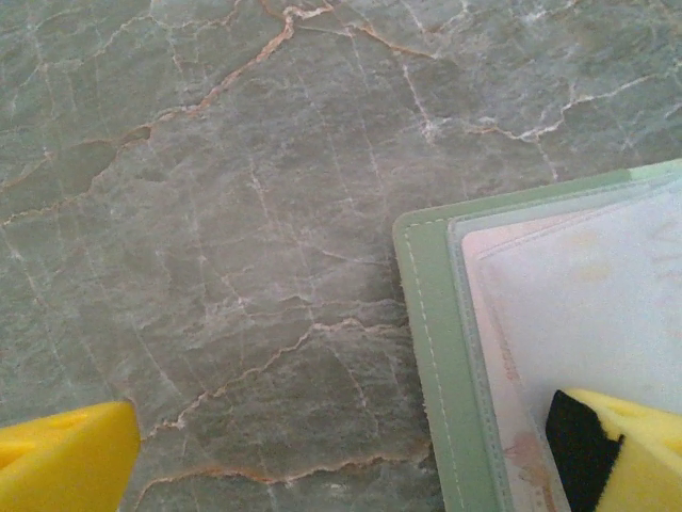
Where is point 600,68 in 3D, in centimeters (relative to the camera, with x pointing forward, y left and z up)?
(10.6, -6.8, 4.8)

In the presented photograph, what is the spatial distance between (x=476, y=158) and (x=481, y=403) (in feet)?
0.204

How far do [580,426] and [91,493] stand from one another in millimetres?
95

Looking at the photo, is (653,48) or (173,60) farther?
(173,60)

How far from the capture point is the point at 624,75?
4.14 inches

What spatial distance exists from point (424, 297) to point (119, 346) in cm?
9.1

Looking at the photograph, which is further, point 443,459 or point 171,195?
point 171,195

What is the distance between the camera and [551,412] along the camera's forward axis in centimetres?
9.2

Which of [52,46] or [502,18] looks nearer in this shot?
[502,18]

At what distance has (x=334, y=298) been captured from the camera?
115 mm

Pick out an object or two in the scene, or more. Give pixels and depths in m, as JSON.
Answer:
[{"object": "card holder", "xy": [442, 351], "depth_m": 0.105}]

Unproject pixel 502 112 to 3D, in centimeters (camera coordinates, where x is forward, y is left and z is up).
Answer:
(11.0, -4.4, 3.8)

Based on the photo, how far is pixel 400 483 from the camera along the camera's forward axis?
0.108 meters

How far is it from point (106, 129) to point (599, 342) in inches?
5.90

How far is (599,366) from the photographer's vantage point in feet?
0.311

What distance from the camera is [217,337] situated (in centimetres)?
12.0

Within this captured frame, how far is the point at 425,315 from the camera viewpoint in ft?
0.351

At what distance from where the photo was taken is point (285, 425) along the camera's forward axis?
0.115m
